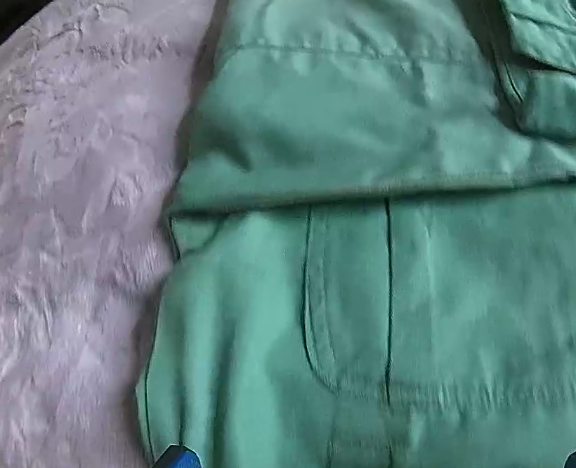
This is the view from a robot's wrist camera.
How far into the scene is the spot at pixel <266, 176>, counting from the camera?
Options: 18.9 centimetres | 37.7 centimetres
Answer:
18.9 centimetres
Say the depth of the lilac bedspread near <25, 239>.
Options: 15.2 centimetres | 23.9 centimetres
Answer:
23.9 centimetres
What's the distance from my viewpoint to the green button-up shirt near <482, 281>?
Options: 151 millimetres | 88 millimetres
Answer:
151 millimetres
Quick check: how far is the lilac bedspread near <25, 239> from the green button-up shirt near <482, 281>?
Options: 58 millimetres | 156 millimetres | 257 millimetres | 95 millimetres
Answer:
257 millimetres
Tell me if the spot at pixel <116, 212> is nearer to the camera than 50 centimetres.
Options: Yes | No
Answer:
Yes
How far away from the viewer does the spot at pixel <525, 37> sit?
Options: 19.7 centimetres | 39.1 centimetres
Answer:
19.7 centimetres
